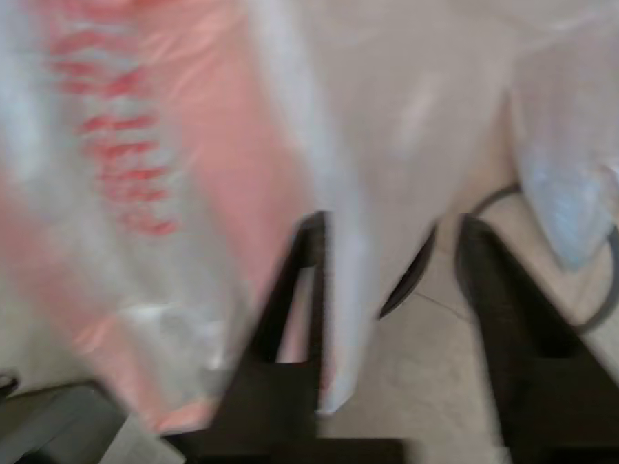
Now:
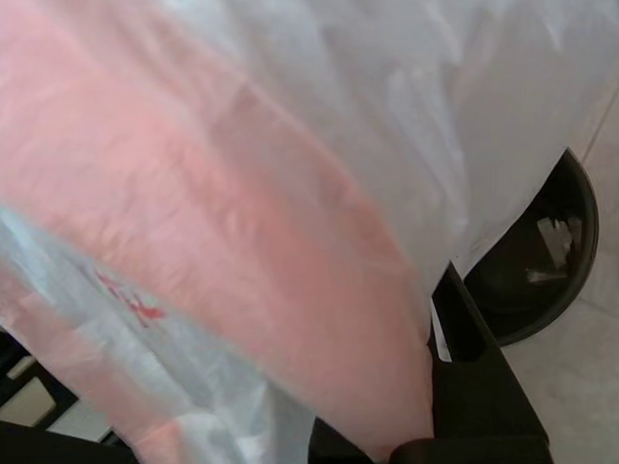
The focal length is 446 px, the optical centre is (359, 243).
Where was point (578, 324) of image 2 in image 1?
[416, 316]
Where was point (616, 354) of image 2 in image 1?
[447, 341]
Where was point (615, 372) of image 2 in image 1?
[446, 357]
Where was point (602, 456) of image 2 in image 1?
[433, 432]
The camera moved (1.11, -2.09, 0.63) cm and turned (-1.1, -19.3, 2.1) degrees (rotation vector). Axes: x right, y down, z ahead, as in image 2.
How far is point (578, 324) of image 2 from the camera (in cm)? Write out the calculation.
In image 1: (416, 316)
Lens distortion: small
Corrected for the turn = (416, 316) rotated by (1.1, 19.3, -2.1) degrees = (585, 309)
Parallax in y = 309 - 324 = -15 px
Pixels from centre = 309 - 243 = 66 px
Depth = (focal length * move down - pixels from centre * move ahead) / parallax = (446 * (-2.09) - 66 * 0.63) / (-15) = (-932.14 - 41.58) / (-15) = -973.72 / (-15) = 64.9 cm
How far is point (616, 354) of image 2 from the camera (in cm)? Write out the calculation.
In image 1: (447, 341)
Lens distortion: small
Corrected for the turn = (447, 341) rotated by (1.1, 19.3, -2.1) degrees = (625, 338)
Parallax in y = 338 - 354 = -16 px
Pixels from centre = 338 - 243 = 95 px
Depth = (focal length * move down - pixels from centre * move ahead) / parallax = (446 * (-2.09) - 95 * 0.63) / (-16) = (-932.14 - 59.85) / (-16) = -991.99 / (-16) = 62.0 cm
